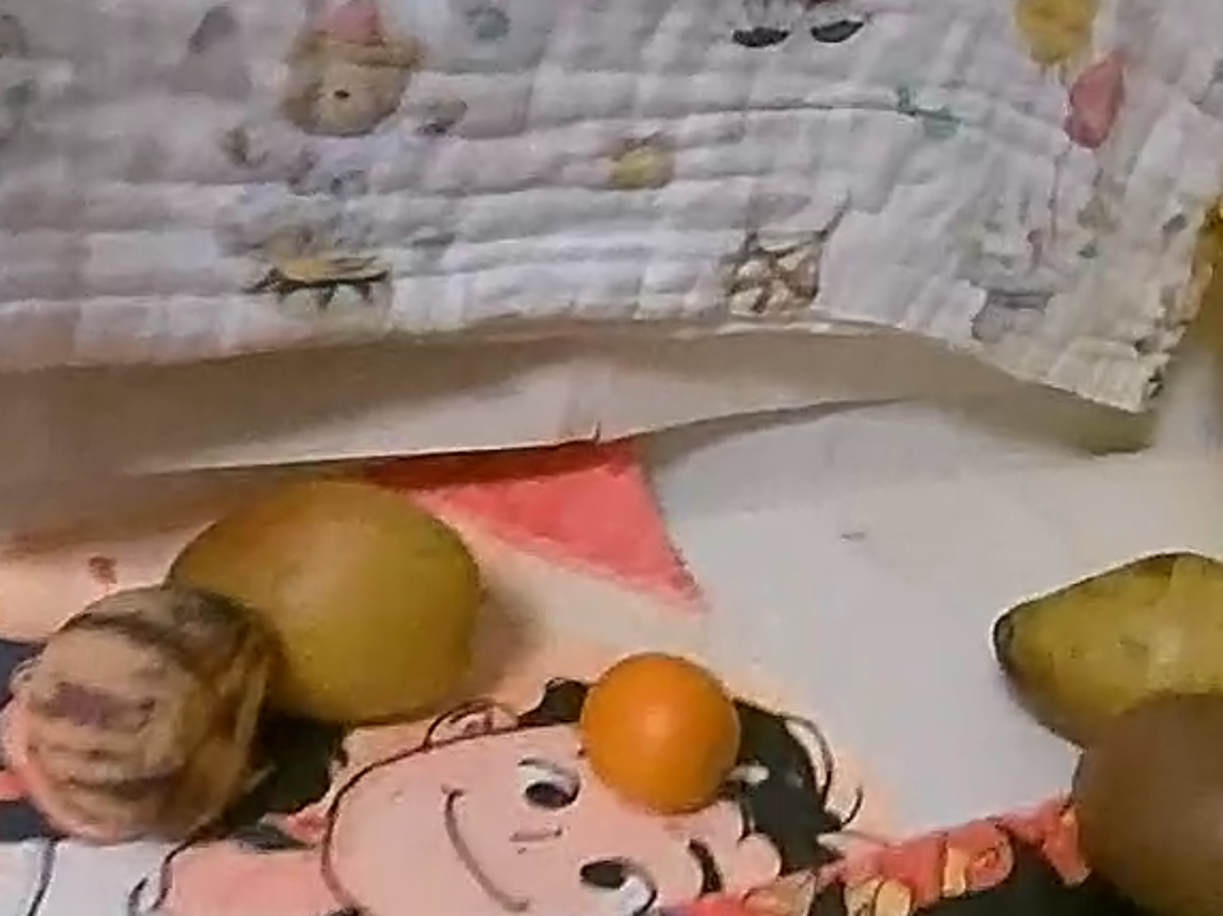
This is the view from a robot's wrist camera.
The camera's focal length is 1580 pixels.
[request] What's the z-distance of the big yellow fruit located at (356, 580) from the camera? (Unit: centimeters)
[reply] 34.1
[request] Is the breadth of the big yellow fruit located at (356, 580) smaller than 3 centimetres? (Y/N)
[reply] N
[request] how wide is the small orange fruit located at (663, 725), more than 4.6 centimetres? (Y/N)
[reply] N
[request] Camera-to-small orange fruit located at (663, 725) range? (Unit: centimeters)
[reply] 33.9
